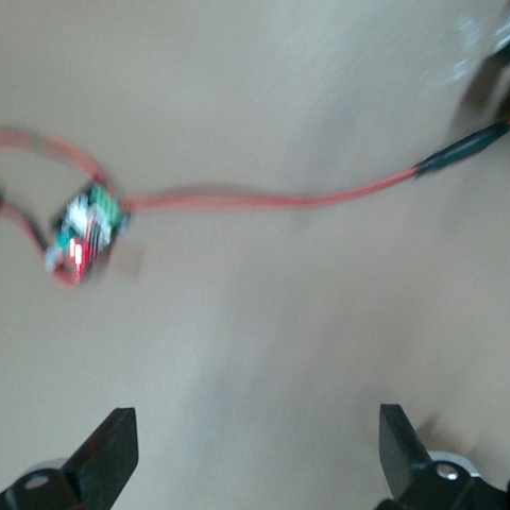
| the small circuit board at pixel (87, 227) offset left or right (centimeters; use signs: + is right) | -12.0 |
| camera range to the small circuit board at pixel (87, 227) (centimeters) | 26.8 |
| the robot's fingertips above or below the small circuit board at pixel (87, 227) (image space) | below |
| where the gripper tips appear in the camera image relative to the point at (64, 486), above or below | above |
